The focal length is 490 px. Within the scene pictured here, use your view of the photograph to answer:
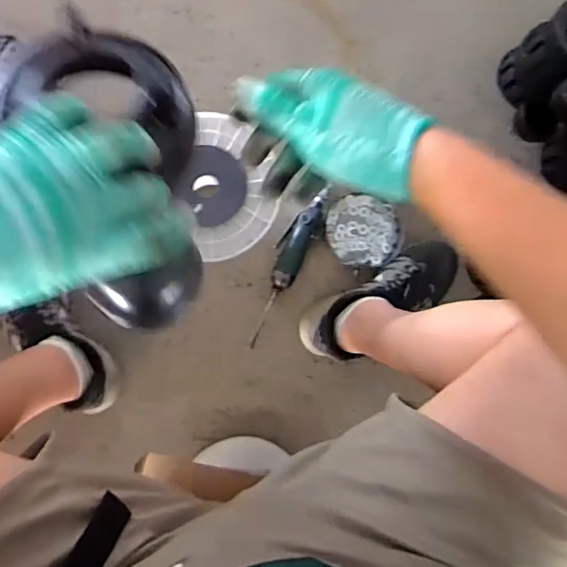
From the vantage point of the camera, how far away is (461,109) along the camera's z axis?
879mm

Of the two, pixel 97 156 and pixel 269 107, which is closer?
pixel 97 156

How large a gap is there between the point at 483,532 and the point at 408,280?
0.430 metres

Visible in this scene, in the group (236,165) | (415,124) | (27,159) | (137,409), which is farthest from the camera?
(137,409)

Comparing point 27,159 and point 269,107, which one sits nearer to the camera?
point 27,159

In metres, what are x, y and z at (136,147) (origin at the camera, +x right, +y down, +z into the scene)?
(-0.090, -0.084, 0.288)

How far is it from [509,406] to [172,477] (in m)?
0.377

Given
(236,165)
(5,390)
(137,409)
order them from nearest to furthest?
(5,390) → (236,165) → (137,409)

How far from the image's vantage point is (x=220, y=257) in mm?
625

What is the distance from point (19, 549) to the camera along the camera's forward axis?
1.327 ft

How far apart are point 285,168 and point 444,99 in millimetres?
630

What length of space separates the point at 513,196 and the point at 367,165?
0.283ft

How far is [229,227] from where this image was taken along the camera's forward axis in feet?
2.055

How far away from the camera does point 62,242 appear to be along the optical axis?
0.263 meters

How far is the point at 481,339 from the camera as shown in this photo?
0.498m

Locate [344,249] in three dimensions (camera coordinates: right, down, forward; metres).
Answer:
(0.103, -0.066, 0.855)

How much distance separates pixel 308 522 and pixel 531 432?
203 mm

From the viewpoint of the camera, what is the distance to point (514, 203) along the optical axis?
275 millimetres

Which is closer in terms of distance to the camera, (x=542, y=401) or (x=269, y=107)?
(x=269, y=107)

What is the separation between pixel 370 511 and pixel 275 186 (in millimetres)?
284

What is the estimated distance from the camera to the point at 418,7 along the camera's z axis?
107.3cm

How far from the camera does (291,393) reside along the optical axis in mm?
846

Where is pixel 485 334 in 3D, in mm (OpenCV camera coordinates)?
(191, 43, 492)
